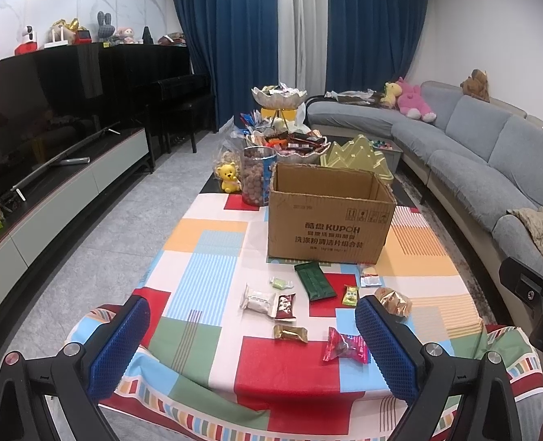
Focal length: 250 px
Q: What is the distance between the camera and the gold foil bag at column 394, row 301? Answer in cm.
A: 38.3 cm
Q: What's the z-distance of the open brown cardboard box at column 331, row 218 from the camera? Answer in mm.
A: 446 mm
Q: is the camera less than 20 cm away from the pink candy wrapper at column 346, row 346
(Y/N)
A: N
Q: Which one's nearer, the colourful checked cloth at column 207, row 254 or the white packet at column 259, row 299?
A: The white packet
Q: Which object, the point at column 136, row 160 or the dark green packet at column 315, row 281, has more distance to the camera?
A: The point at column 136, row 160
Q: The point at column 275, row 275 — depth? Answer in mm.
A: 483 mm
